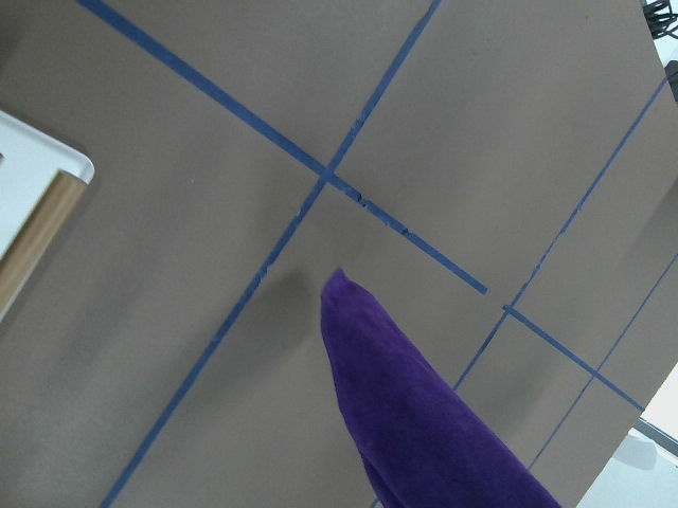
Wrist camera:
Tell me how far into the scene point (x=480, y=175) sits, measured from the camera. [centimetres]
Around 57 centimetres.
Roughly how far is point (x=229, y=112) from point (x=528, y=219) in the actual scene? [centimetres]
43 centimetres or so.
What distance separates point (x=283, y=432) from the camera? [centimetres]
I'd say 56 centimetres.
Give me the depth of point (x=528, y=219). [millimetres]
Maybe 655 millimetres.
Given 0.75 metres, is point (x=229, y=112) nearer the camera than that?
Yes.
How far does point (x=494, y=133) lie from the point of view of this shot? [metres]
0.56 metres from the camera.
